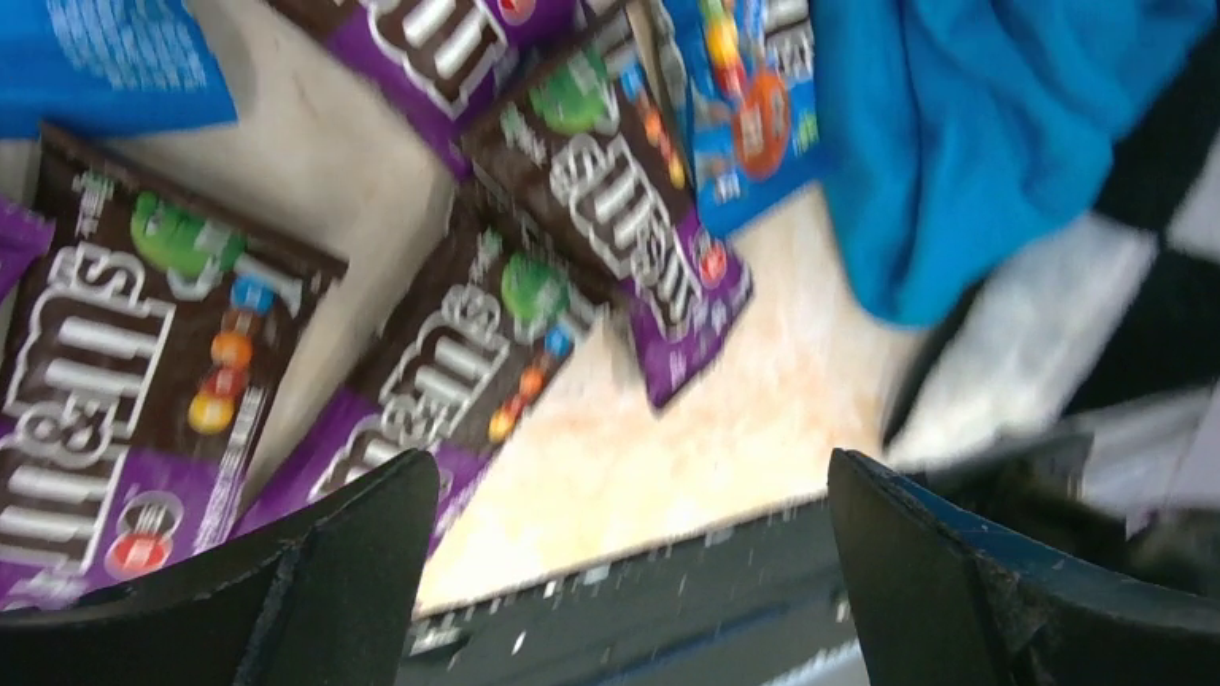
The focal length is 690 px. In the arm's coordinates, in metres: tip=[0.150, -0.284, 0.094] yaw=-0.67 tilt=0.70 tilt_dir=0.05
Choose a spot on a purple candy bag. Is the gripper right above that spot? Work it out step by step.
Purple candy bag: at (491, 318)
Going straight down, the gripper lands at: (510, 368)
Offset right in the picture ≈ -0.004 m
Offset up in the picture ≈ 0.017 m
Picture right, in the arm's axes = (cos(yaw), sin(yaw)) = (cos(-0.67), sin(-0.67)) = (0.784, -0.621)
Picture up, in the arm's axes = (-sin(yaw), cos(yaw)) = (0.621, 0.784)
Move = offset right * picture right + offset up * picture up = -0.004 * (0.784, -0.621) + 0.017 * (0.621, 0.784) = (0.007, 0.016) m
Goal = tip + move = (0.150, -0.284) + (0.007, 0.016) = (0.157, -0.268) m
Length of the move = sqrt(0.007^2 + 0.016^2) = 0.017 m
Lined up (within 0.02 m)? 0.017 < 0.02, so yes
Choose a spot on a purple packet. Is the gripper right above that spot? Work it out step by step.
Purple packet: at (167, 297)
Going straight down, the gripper lands at: (510, 368)
Offset right in the picture ≈ -0.077 m
Offset up in the picture ≈ 0.033 m
Picture right, in the arm's axes = (cos(yaw), sin(yaw)) = (cos(-0.67), sin(-0.67)) = (0.784, -0.621)
Picture up, in the arm's axes = (-sin(yaw), cos(yaw)) = (0.621, 0.784)
Move = offset right * picture right + offset up * picture up = -0.077 * (0.784, -0.621) + 0.033 * (0.621, 0.784) = (-0.040, 0.074) m
Goal = tip + move = (0.150, -0.284) + (-0.040, 0.074) = (0.110, -0.210) m
Length of the move = sqrt((-0.040)^2 + 0.074^2) = 0.084 m
Lined up (within 0.02 m)? 0.084 >= 0.02, so no
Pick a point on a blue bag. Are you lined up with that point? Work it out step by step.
Blue bag: at (92, 64)
Going straight down, the gripper lands at: (510, 368)
Offset right in the picture ≈ -0.078 m
Offset up in the picture ≈ 0.081 m
Picture right, in the arm's axes = (cos(yaw), sin(yaw)) = (cos(-0.67), sin(-0.67)) = (0.784, -0.621)
Picture up, in the arm's axes = (-sin(yaw), cos(yaw)) = (0.621, 0.784)
Move = offset right * picture right + offset up * picture up = -0.078 * (0.784, -0.621) + 0.081 * (0.621, 0.784) = (-0.011, 0.112) m
Goal = tip + move = (0.150, -0.284) + (-0.011, 0.112) = (0.139, -0.172) m
Length of the move = sqrt((-0.011)^2 + 0.112^2) = 0.113 m
Lined up (within 0.02 m)? 0.113 >= 0.02, so no
